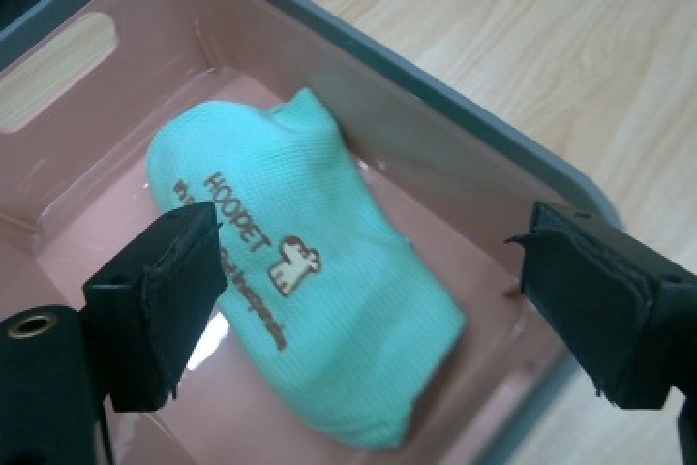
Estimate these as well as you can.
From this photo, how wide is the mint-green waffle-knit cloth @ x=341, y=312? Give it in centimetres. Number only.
9.2
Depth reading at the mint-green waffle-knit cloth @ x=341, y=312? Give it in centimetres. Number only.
18.2
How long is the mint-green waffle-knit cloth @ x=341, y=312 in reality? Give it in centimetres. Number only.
18.2
